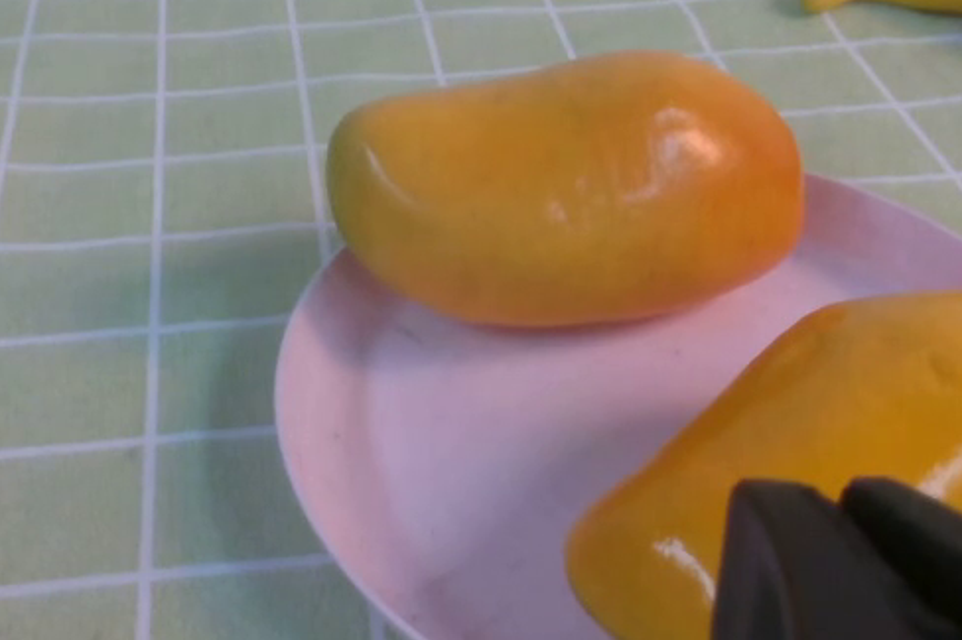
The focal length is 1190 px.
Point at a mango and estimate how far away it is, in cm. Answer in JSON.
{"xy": [618, 184], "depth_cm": 26.5}
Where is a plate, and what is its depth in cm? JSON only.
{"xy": [446, 448], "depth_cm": 27.9}
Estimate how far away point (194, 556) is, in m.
0.260
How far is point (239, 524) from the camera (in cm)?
26.6
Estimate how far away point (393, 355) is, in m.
0.303
